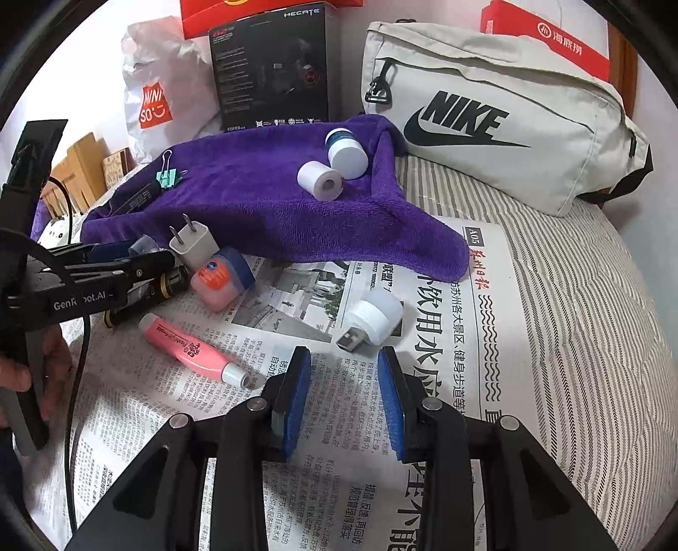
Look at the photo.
width across the white USB light - 2.3 centimetres.
closer to camera (the Nike bag vs the white USB light) - The white USB light.
distance from the white USB light at column 373, row 316 to the pink tube at column 187, row 348 - 9.8 centimetres.
